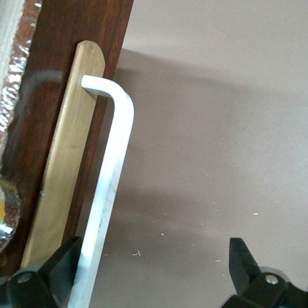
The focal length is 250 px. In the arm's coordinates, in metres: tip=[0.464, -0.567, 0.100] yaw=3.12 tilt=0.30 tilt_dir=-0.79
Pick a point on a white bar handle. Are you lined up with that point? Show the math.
White bar handle: pixel (115, 159)
Where the gripper would land: (185, 224)
Error right in the picture ≈ -0.008 m
Error up in the picture ≈ 0.057 m
Picture right, in the arm's axes = (cos(yaw), sin(yaw)) = (cos(3.12), sin(3.12)) = (-1.000, 0.022)
Picture up, in the arm's axes = (-sin(yaw), cos(yaw)) = (-0.022, -1.000)
Move = error right × picture right + error up × picture up = -0.008 × (-1.000, 0.022) + 0.057 × (-0.022, -1.000) = (0.007, -0.057) m
Goal = tip + move = (0.464, -0.567) + (0.007, -0.057) = (0.471, -0.624) m
Length of the move = √(0.007² + (-0.057)²) = 0.057 m
Lined up (within 0.02 m)? 0.057 ≥ 0.02, so no
